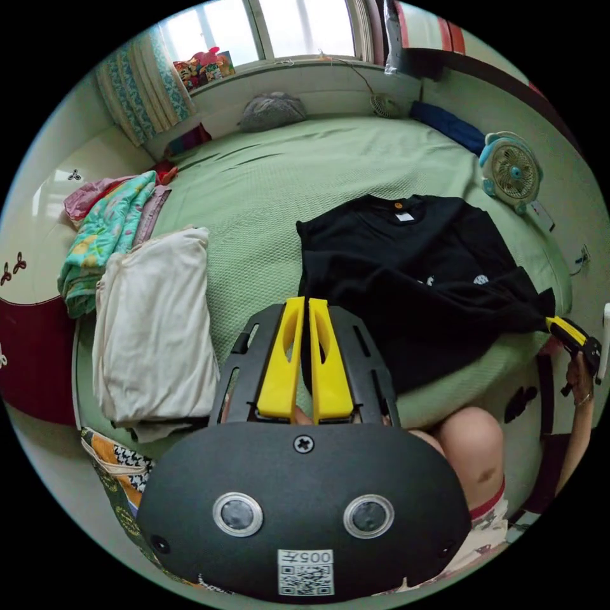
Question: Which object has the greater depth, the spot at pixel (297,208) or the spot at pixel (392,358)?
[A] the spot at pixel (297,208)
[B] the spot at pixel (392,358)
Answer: [A]

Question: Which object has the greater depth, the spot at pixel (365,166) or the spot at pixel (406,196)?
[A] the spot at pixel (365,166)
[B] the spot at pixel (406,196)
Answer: [A]

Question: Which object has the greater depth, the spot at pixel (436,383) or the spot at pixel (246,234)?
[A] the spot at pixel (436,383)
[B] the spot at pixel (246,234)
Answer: [B]

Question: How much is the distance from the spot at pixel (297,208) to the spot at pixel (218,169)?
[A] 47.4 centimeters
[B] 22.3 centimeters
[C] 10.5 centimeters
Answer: [A]

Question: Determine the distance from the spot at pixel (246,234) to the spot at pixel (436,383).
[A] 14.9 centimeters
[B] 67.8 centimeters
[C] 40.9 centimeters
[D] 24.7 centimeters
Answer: [C]

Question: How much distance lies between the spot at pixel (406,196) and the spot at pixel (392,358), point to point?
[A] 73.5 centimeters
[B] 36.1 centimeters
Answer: [B]

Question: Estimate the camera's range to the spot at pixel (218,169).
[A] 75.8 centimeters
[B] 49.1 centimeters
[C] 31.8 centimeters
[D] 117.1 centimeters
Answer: [B]

